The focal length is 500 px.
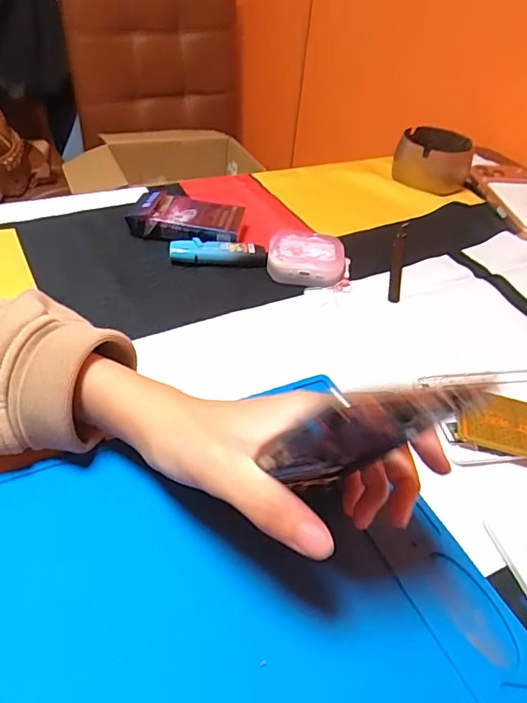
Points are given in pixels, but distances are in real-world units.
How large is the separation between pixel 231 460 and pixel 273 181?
0.442m

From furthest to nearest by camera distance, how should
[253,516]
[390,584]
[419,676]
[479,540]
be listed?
[479,540] > [390,584] > [419,676] > [253,516]

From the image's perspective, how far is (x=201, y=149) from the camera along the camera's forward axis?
1.137m

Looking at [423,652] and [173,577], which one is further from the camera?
[173,577]

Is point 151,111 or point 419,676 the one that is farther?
point 151,111

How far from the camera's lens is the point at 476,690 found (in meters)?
0.216

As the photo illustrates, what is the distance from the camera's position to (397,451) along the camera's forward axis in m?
0.236

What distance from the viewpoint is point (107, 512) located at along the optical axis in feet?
0.876

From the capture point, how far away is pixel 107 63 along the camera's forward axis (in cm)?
111.4

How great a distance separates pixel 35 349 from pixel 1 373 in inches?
0.80

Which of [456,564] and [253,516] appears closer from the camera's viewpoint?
[253,516]

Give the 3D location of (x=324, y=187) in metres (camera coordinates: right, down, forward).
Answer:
(0.069, -0.186, 0.566)

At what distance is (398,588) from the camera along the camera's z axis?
241 millimetres

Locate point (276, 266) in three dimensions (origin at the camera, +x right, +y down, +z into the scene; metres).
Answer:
(0.011, -0.071, 0.418)

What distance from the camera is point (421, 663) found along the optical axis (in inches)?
8.64

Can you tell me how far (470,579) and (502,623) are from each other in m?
0.022

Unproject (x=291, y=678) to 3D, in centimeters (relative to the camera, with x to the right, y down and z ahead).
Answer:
(1.2, 14.3, 21.9)

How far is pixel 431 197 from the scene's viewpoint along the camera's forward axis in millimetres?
569

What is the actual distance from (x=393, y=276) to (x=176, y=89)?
100.6 cm

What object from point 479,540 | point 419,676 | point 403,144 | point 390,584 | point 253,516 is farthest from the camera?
point 403,144

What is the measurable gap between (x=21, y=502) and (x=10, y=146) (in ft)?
3.380

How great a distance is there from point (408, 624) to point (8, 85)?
1.226 m

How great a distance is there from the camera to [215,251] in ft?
1.434
